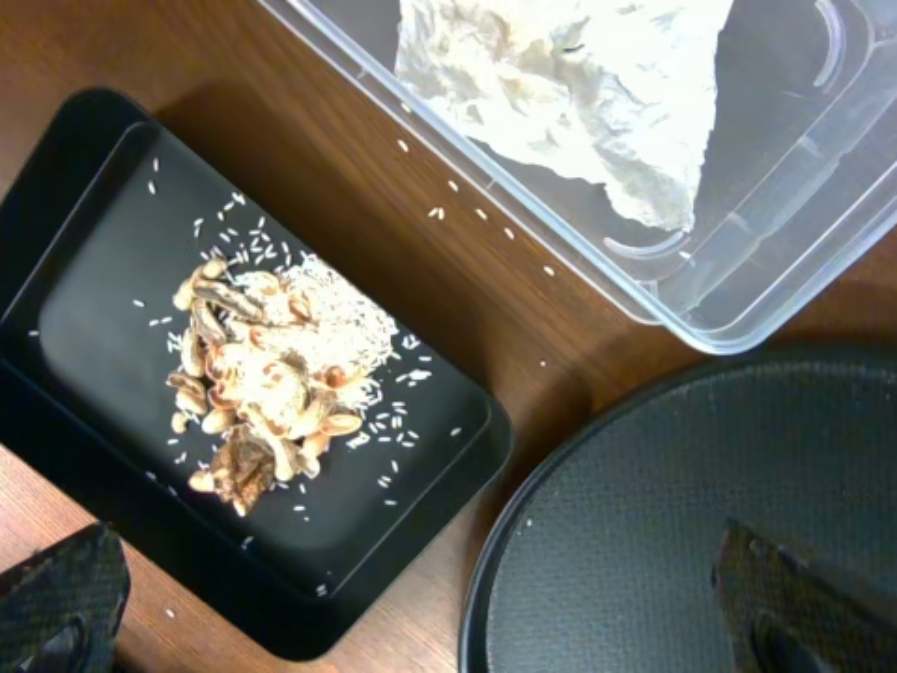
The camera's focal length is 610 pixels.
**For this image, determine the depth of the small black tray at (43,356). Give it in centimeters. Digits only.**
34.7

**How far apart sideways are the gripper tips and the small black tray at (43,356), and in what direction? Give it in centimeters. Digits only. Use signs: + is right.**
-22.0

